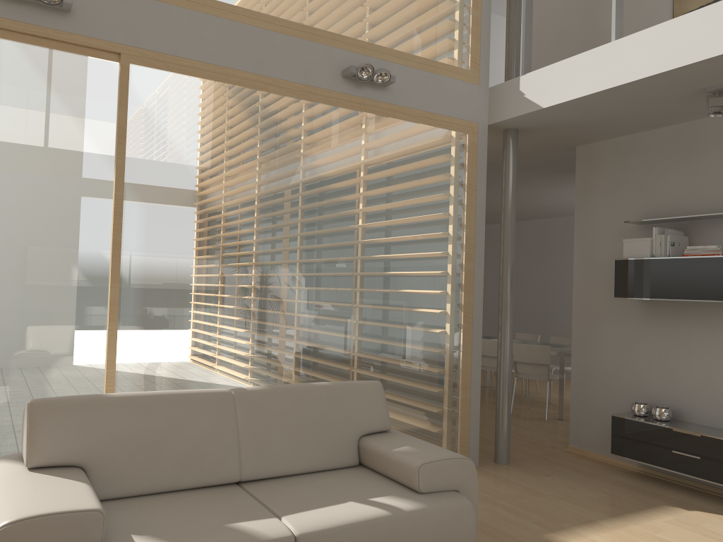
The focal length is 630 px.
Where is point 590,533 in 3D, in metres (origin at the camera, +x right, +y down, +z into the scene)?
(1.31, 1.50, 3.58)

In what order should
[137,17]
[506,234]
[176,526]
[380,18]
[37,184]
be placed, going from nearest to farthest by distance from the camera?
[176,526], [37,184], [137,17], [380,18], [506,234]

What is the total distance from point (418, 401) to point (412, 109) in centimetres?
216

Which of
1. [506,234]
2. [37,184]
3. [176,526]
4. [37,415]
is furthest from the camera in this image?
[506,234]

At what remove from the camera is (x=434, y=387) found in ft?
15.4

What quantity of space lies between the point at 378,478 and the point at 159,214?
6.38 ft

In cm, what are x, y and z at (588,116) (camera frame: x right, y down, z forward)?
(169, -115, 467)

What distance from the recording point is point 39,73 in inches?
132

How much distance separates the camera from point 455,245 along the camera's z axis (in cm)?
481

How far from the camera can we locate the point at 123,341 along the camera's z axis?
355 centimetres

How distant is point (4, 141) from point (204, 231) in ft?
3.74

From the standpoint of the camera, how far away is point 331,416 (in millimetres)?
3246

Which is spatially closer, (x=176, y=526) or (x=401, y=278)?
(x=176, y=526)

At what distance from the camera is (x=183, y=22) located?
3741 millimetres

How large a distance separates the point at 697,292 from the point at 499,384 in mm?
1596

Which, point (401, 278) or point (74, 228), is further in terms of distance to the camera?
point (401, 278)

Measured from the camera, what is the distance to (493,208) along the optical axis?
9.79 m

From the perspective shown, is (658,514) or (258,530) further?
(658,514)

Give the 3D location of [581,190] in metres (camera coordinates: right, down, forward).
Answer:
(1.94, -0.71, 5.54)

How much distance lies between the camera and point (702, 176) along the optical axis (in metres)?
4.61

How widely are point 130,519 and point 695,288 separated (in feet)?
12.4

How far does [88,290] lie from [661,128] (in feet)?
14.1

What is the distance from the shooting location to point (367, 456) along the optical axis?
10.5 feet
